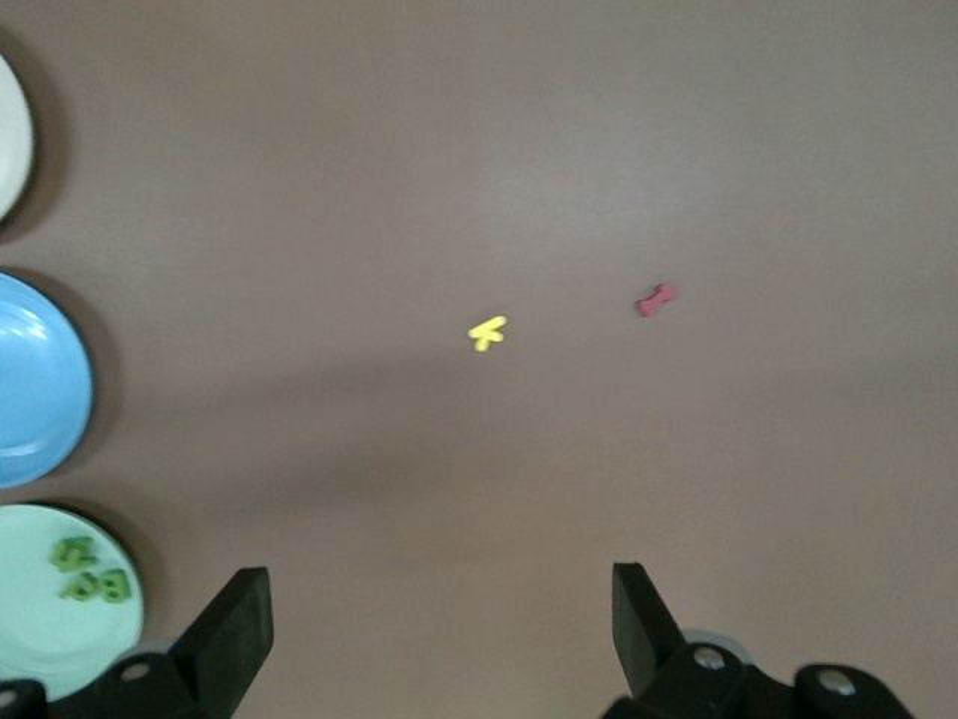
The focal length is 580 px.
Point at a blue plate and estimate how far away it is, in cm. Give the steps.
Pixel: (45, 366)
Edge pixels: (46, 300), (46, 474)
Apparent size = 474 − 300 = 174 px
Actual size ≈ 15.5 cm
Depth = focal length × actual size / apparent size = 580 × 15.5 / 174 = 51.7 cm
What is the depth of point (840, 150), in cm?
51.7
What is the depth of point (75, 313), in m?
0.520
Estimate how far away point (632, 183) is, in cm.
51.6
